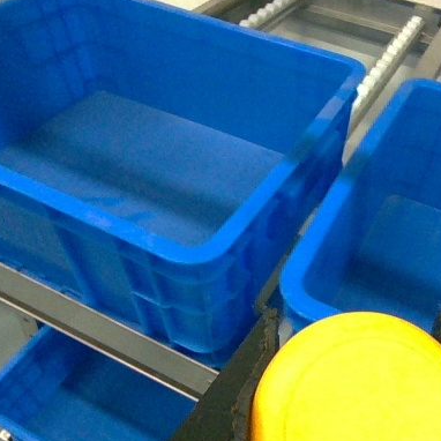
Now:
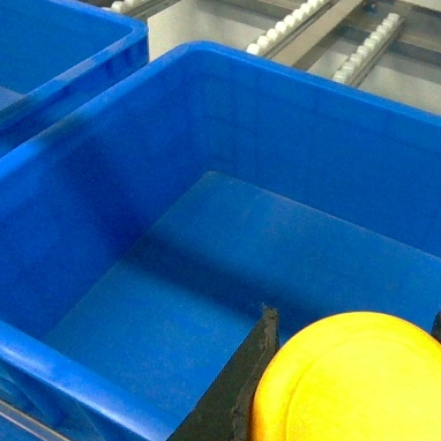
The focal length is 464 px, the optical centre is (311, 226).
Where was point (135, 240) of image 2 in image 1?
[349, 262]
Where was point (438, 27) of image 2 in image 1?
out of view
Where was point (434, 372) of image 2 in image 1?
on the gripper
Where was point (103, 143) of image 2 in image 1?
[368, 177]
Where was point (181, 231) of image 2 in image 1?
[386, 253]
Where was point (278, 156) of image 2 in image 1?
out of view
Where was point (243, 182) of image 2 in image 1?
[424, 206]
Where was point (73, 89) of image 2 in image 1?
[329, 126]
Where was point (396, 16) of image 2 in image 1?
out of view
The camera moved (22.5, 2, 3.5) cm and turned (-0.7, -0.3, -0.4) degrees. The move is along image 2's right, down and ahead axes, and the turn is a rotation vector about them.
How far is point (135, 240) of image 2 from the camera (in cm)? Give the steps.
Same point in image 1: (349, 262)
Lens distortion: small
Corrected for the turn = (349, 262) rotated by (0.7, 0.3, 0.4) degrees = (351, 257)
Parallax in x = 351 − 135 = 216 px
Pixels from centre = 351 − 311 = 40 px
Depth = (focal length × move right − pixels from centre × move ahead) / parallax = (464 × 22.5 − 40 × 3.5) / 216 = (10440 − 140) / 216 = 10300 / 216 = 47.7 cm
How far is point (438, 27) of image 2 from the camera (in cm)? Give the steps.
Same point in image 1: out of view, so can't triangulate
Estimated depth ≈ 95.3 cm
